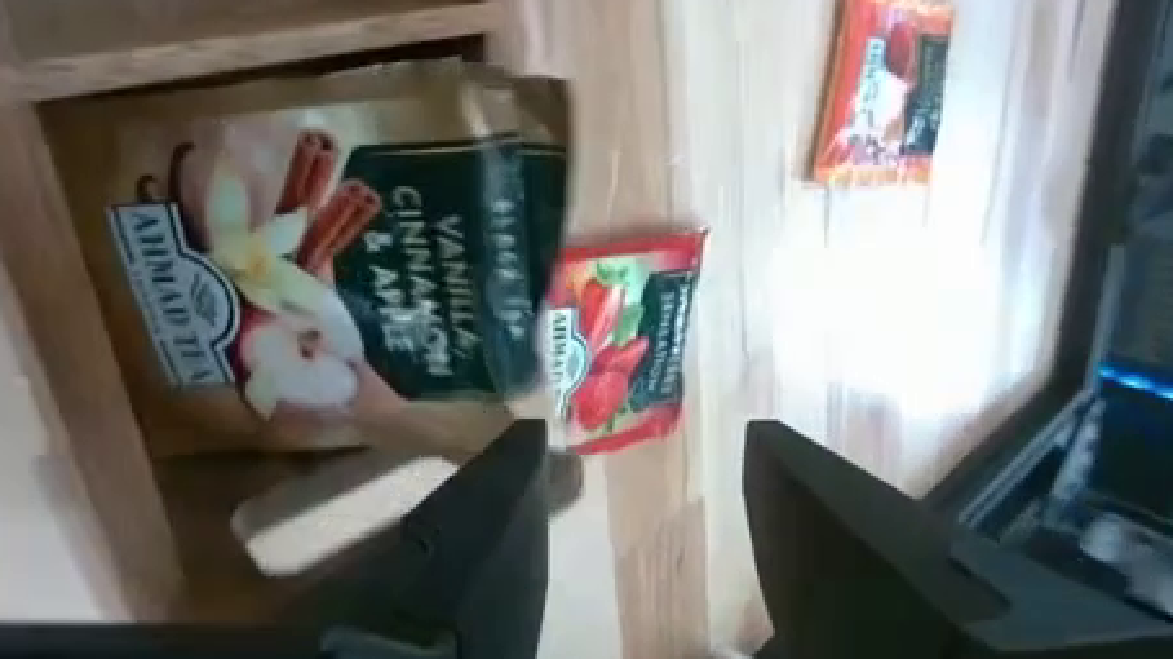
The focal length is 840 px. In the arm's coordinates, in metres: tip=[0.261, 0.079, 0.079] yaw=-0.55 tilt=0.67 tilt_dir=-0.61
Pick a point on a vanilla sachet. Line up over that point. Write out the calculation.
Vanilla sachet: at (337, 262)
Where the gripper would land: (509, 358)
Gap right in the image ≈ -0.020 m
Gap up in the image ≈ 0.016 m
Image right, in the arm's axes = (cos(yaw), sin(yaw)) = (cos(-0.55), sin(-0.55)) = (0.853, -0.523)
Image up, in the arm's axes = (-sin(yaw), cos(yaw)) = (0.523, 0.853)
Move = gap right × image right + gap up × image up = -0.020 × (0.853, -0.523) + 0.016 × (0.523, 0.853) = (-0.009, 0.024) m
Target = tip + move = (0.261, 0.079) + (-0.009, 0.024) = (0.252, 0.103) m
Length of the move = √((-0.009)² + 0.024²) = 0.026 m
Already lined up (within 0.02 m)? 0.026 ≥ 0.02, so no
